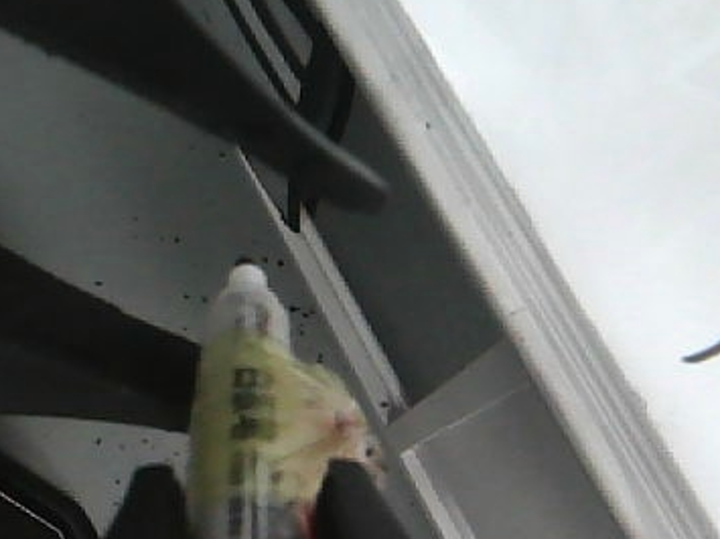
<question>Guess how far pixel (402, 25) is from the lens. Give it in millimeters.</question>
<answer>265 mm.</answer>
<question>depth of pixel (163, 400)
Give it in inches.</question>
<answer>6.0 in.</answer>
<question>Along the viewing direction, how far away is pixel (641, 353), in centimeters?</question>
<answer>24.2 cm.</answer>
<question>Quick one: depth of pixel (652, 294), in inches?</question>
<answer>9.4 in.</answer>
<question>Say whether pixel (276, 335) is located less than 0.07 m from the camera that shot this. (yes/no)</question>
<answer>No.</answer>
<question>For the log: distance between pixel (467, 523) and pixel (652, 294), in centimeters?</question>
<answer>39.5 cm.</answer>
